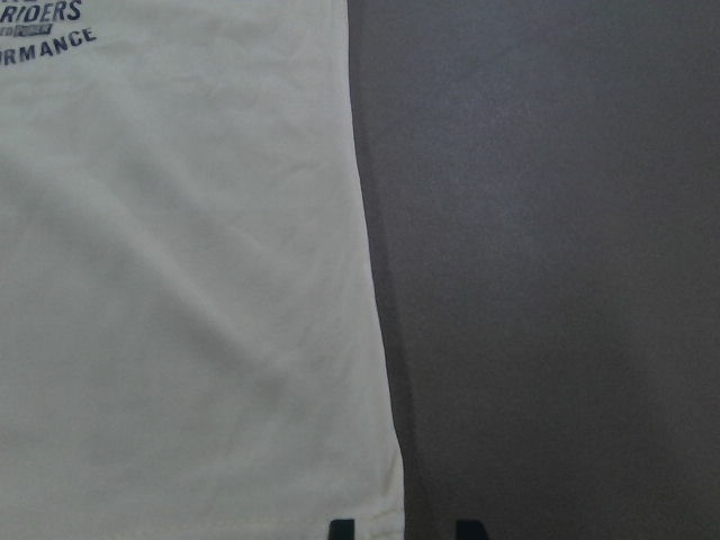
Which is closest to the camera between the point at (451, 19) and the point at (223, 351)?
The point at (223, 351)
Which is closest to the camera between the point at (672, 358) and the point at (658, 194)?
The point at (672, 358)
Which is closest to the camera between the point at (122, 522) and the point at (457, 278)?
The point at (122, 522)
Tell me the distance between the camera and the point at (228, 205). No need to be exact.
Approximately 214 mm
